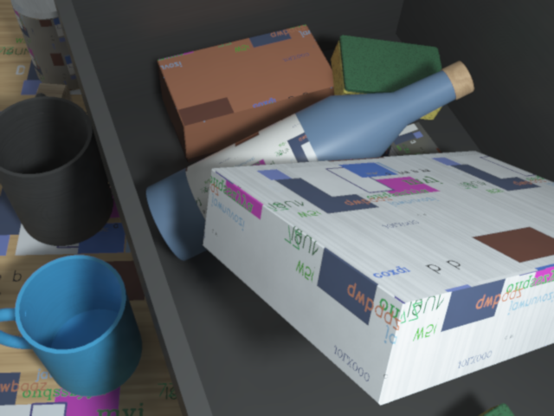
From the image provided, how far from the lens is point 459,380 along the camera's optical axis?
1.852 feet

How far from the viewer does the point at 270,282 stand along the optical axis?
39.8 centimetres

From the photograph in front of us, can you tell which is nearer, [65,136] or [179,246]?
[179,246]

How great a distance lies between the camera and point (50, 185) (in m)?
0.549

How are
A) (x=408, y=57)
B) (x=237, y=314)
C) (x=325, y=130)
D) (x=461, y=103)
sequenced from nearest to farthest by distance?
(x=325, y=130) < (x=237, y=314) < (x=408, y=57) < (x=461, y=103)

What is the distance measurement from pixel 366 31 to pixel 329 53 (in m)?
0.053

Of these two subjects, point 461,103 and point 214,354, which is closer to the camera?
point 214,354

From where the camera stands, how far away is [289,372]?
1.846ft

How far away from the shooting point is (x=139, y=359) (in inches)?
22.24

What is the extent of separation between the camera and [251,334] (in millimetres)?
580

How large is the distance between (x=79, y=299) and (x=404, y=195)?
0.977 feet

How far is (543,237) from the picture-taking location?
415mm

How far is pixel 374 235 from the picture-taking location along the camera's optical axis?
1.236 feet

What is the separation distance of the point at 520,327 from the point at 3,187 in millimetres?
436

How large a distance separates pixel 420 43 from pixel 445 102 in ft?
0.709

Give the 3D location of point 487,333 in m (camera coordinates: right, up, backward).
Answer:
(0.117, -0.069, -0.359)

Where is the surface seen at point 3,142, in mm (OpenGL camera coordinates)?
(-248, 59, -587)

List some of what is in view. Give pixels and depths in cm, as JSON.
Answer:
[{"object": "mug", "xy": [64, 191], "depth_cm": 56.2}]
